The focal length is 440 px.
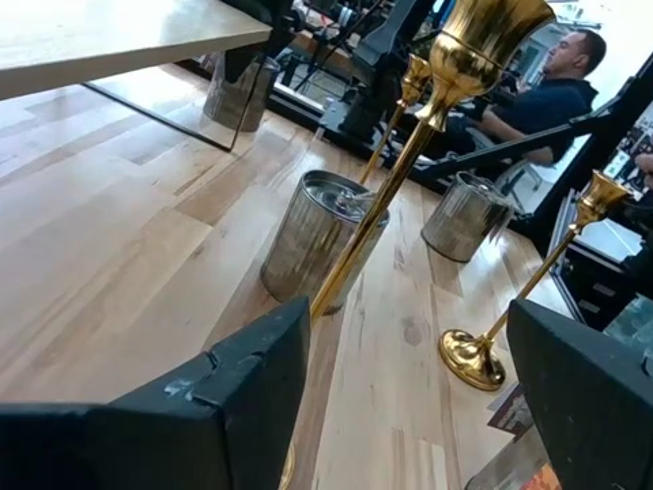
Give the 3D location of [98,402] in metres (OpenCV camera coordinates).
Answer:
(-0.117, 0.081, 0.238)

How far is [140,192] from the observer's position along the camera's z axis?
0.41 meters

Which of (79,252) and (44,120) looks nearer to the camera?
(79,252)

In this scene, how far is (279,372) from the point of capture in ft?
0.27

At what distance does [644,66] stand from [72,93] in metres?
0.76

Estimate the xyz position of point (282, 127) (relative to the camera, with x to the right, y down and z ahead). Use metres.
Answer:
(-0.067, -0.183, 0.696)

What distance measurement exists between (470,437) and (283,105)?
1.960 ft

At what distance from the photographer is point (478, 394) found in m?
0.36

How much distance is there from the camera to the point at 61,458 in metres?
0.04

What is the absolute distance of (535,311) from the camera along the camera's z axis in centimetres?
9.1

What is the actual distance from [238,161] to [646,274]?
2.518 ft

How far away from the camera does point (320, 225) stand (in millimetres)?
323

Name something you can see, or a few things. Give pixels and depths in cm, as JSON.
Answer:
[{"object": "table", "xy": [396, 293], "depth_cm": 44.0}]

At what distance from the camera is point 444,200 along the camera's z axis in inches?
22.42

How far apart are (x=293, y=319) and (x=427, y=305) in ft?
1.22

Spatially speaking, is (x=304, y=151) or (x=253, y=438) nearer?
(x=253, y=438)

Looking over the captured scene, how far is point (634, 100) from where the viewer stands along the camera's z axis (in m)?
0.63

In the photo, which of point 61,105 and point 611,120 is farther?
point 611,120
